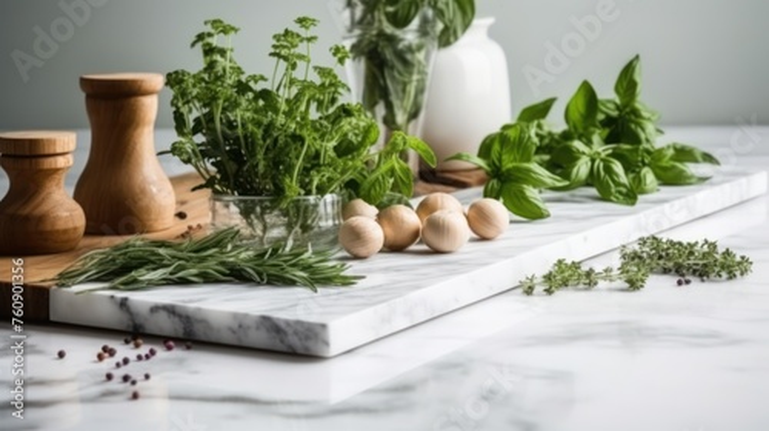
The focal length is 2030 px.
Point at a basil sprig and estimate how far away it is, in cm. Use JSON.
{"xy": [585, 151], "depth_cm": 159.0}
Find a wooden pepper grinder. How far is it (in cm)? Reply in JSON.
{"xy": [123, 157], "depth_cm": 145.4}
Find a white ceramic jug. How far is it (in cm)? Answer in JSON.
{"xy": [466, 96], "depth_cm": 173.3}
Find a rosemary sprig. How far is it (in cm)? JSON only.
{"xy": [205, 265], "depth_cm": 129.1}
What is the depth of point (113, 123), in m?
1.451
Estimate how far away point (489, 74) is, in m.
1.746
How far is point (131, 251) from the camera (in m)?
1.307
